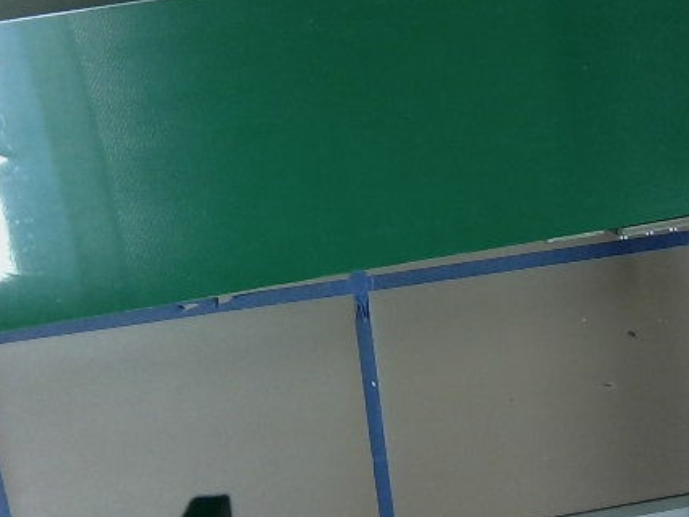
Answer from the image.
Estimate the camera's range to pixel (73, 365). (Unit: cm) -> ~47.6 centimeters
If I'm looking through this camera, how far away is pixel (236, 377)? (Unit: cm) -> ~48.2 centimeters
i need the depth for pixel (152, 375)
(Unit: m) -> ~0.479 meters
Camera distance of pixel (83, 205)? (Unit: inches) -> ~15.0 inches
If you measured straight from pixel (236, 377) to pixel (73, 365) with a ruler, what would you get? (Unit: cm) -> ~9.8 centimeters
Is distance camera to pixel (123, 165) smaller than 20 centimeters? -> No
